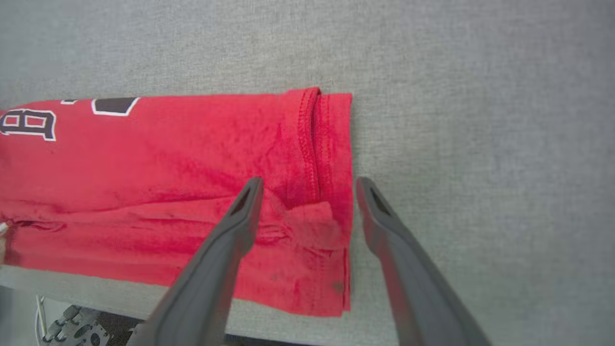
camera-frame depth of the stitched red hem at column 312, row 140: 5.2 in
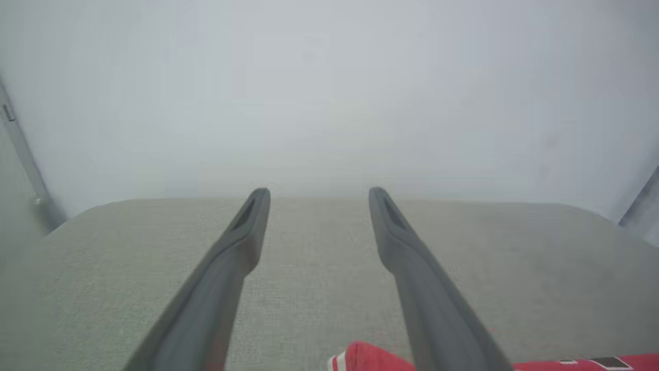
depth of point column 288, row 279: 12.0 in
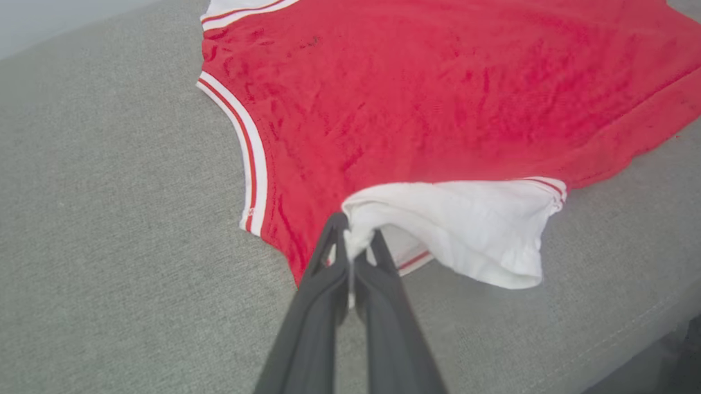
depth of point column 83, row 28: 14.9 in
